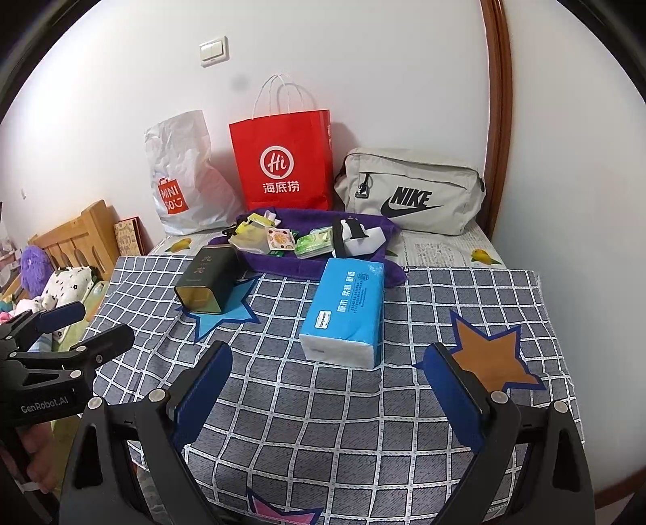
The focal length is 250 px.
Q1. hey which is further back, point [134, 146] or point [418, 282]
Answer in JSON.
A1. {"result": "point [134, 146]"}

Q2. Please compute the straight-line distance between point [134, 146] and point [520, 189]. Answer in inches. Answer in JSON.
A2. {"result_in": 49.4}

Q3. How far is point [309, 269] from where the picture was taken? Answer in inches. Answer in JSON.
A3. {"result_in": 16.8}

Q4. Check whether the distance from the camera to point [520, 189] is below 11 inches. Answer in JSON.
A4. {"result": false}

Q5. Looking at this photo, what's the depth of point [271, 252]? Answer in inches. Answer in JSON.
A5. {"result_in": 19.2}

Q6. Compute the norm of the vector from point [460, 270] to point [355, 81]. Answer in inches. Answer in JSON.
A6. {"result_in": 21.3}

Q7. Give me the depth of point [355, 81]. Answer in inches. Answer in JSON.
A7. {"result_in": 20.1}

